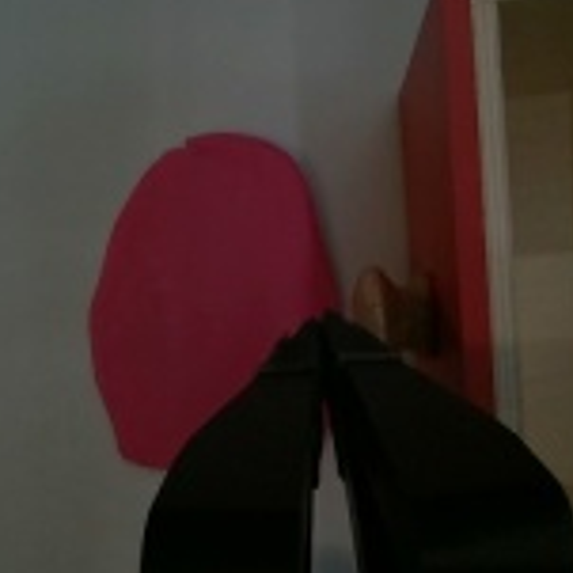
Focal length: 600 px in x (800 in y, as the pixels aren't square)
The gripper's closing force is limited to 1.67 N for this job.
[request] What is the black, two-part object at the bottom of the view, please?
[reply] The gripper's fingers.
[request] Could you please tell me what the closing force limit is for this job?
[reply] The closing force limit is 1.67 N.
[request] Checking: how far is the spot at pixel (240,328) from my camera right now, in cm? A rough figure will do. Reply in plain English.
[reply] That's 21 cm.
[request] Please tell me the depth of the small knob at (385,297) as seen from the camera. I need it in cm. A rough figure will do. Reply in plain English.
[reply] About 16 cm from the camera.
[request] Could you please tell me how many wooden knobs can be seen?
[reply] There is one wooden knob in view.
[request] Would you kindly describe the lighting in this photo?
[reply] Dim and rather dark.
